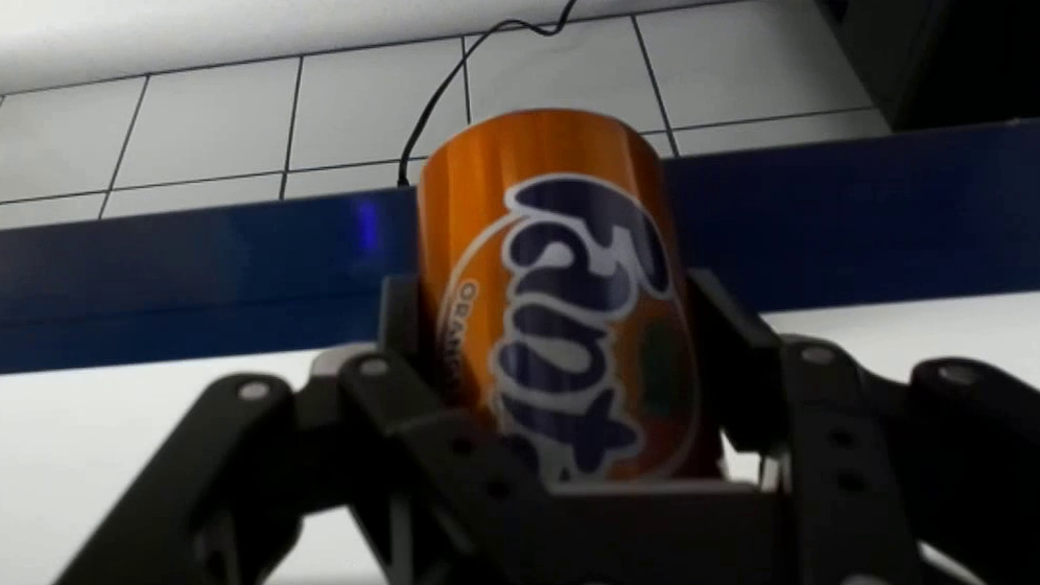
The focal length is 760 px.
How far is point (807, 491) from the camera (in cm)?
8.4
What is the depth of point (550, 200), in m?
0.145
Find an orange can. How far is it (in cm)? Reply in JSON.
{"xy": [561, 282], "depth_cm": 13.6}
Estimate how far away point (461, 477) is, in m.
0.088
